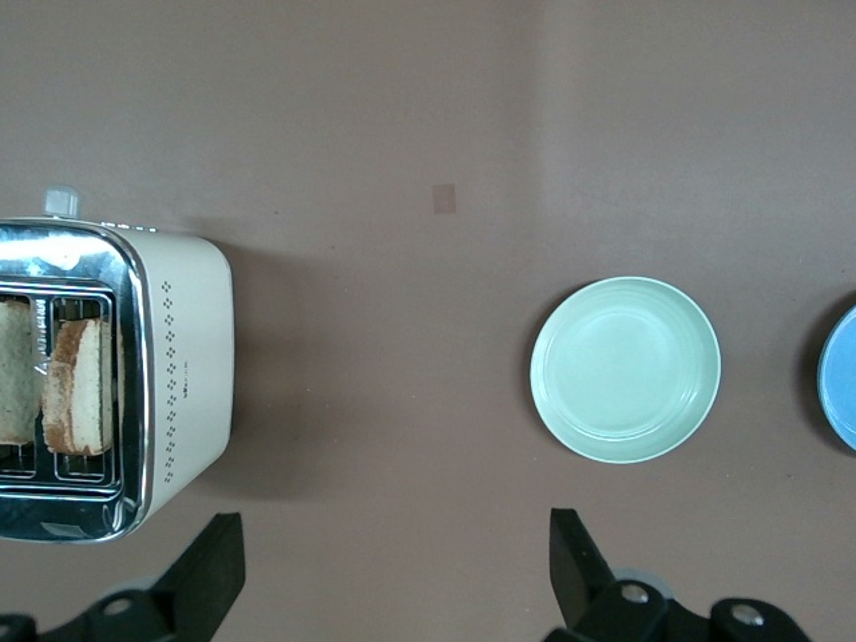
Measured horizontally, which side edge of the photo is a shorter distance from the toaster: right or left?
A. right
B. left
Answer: B.
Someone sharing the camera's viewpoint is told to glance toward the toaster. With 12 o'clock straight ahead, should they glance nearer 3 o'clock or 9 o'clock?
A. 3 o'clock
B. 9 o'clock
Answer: B.
